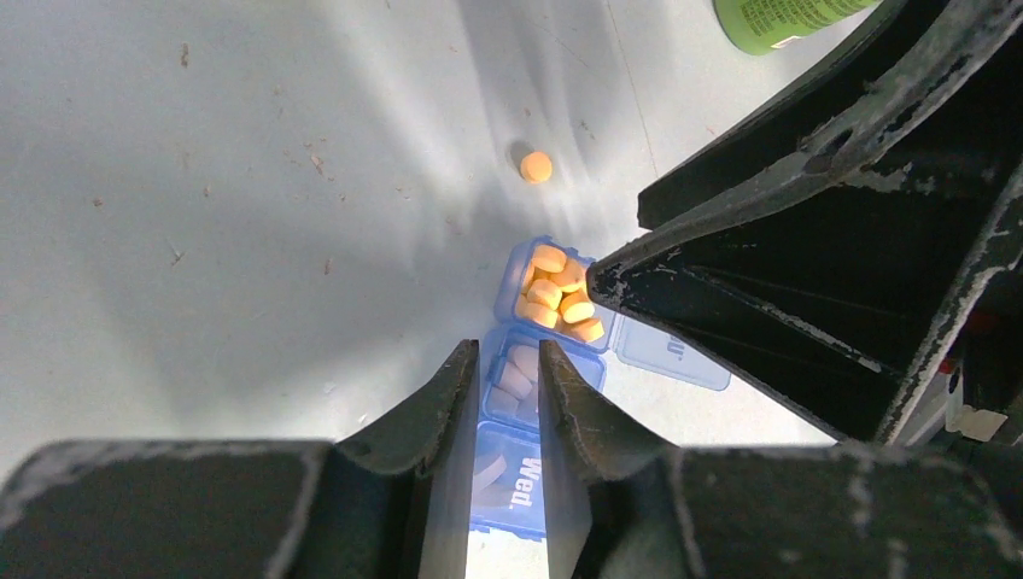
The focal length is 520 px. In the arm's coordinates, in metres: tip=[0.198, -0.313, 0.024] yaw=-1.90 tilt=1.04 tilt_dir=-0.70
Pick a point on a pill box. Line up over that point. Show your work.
Pill box: at (506, 469)
Where the gripper would land: (507, 356)
Offset right in the picture ≈ 0.001 m
Offset up in the picture ≈ -0.033 m
Picture right, in the arm's axes = (cos(yaw), sin(yaw)) = (cos(-1.90), sin(-1.90)) = (-0.323, -0.946)
Picture up, in the arm's axes = (-sin(yaw), cos(yaw)) = (0.946, -0.323)
Move = offset right × picture right + offset up × picture up = 0.001 × (-0.323, -0.946) + (-0.033) × (0.946, -0.323) = (-0.032, 0.010) m
Target = tip + move = (0.198, -0.313) + (-0.032, 0.010) = (0.166, -0.303) m
Distance to move = √((-0.032)² + 0.010²) = 0.034 m
Already lined up (within 0.02 m)? 0.034 ≥ 0.02, so no
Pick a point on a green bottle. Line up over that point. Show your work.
Green bottle: at (772, 30)
Where the gripper would land: (507, 356)
Offset right in the picture ≈ 0.133 m
Offset up in the picture ≈ 0.136 m
Picture right, in the arm's axes = (cos(yaw), sin(yaw)) = (cos(-1.90), sin(-1.90)) = (-0.323, -0.946)
Picture up, in the arm's axes = (-sin(yaw), cos(yaw)) = (0.946, -0.323)
Move = offset right × picture right + offset up × picture up = 0.133 × (-0.323, -0.946) + 0.136 × (0.946, -0.323) = (0.086, -0.170) m
Target = tip + move = (0.198, -0.313) + (0.086, -0.170) = (0.284, -0.483) m
Distance to move = √(0.086² + (-0.170)²) = 0.191 m
Already lined up (within 0.02 m)? 0.191 ≥ 0.02, so no
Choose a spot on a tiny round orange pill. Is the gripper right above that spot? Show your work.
Tiny round orange pill: at (538, 168)
Where the gripper would land: (507, 356)
Offset right in the picture ≈ 0.020 m
Offset up in the picture ≈ 0.062 m
Picture right, in the arm's axes = (cos(yaw), sin(yaw)) = (cos(-1.90), sin(-1.90)) = (-0.323, -0.946)
Picture up, in the arm's axes = (-sin(yaw), cos(yaw)) = (0.946, -0.323)
Move = offset right × picture right + offset up × picture up = 0.020 × (-0.323, -0.946) + 0.062 × (0.946, -0.323) = (0.052, -0.039) m
Target = tip + move = (0.198, -0.313) + (0.052, -0.039) = (0.250, -0.352) m
Distance to move = √(0.052² + (-0.039)²) = 0.065 m
Lined up (within 0.02 m)? 0.065 ≥ 0.02, so no
